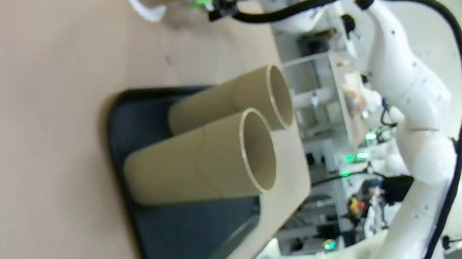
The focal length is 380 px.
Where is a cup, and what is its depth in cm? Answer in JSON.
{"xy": [259, 89], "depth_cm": 44.1}
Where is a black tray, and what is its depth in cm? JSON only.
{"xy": [185, 238], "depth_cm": 50.6}
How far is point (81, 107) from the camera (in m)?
0.381
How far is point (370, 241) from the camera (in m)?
0.892
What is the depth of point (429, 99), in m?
0.595
